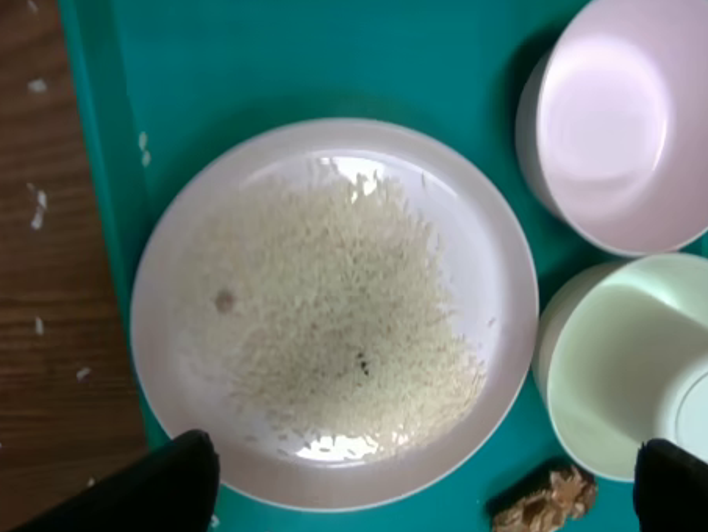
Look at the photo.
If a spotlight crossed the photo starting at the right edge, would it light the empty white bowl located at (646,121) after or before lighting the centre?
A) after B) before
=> B
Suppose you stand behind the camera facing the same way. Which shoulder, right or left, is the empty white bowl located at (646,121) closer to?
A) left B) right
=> B
